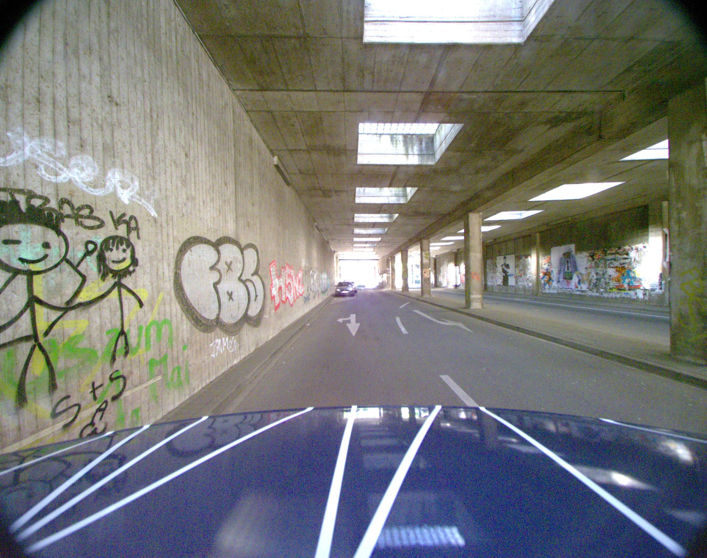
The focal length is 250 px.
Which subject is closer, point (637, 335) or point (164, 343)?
point (164, 343)

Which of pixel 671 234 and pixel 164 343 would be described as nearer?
pixel 164 343

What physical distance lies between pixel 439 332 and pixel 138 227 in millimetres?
7125

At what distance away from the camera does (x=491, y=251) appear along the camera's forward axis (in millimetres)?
23903

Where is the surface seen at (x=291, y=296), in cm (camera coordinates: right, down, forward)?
(-222, 49, 863)

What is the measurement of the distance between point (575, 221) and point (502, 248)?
25.0 ft

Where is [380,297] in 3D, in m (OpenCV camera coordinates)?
(2.11, 1.33, 20.69)

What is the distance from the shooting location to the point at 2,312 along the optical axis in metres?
1.50

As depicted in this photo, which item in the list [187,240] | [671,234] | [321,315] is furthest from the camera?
[321,315]

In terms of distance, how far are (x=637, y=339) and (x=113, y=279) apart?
32.3 feet

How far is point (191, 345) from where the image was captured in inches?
128

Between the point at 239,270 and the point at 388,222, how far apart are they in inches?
454

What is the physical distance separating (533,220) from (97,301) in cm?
1867

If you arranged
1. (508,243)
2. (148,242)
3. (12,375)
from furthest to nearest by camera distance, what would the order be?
(508,243)
(148,242)
(12,375)

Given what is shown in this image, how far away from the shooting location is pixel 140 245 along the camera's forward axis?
252cm

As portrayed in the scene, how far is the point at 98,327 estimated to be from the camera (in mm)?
2084

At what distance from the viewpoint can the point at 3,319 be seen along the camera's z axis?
4.94ft

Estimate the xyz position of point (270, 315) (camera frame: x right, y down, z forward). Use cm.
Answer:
(-216, 86, 637)

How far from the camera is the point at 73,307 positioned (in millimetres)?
1920

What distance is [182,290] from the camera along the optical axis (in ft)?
10.3

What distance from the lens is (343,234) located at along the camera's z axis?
733 inches

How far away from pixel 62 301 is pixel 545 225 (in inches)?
849

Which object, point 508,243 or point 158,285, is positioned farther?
point 508,243
